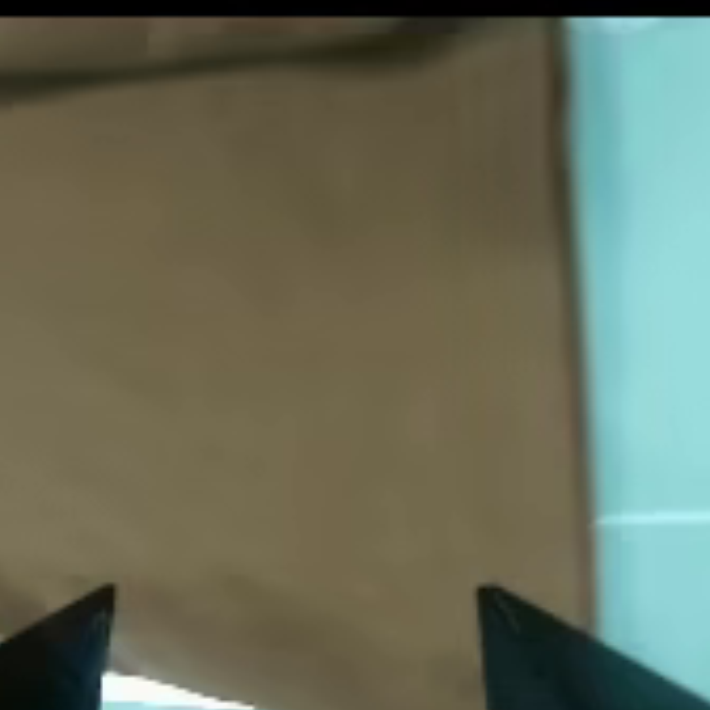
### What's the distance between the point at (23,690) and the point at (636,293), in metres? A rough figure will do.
0.16

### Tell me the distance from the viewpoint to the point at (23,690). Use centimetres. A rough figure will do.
14

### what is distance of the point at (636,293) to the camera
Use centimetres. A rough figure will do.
23

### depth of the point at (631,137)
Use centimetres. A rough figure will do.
23

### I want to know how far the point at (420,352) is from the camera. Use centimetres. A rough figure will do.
26

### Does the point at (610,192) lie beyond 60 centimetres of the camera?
No.

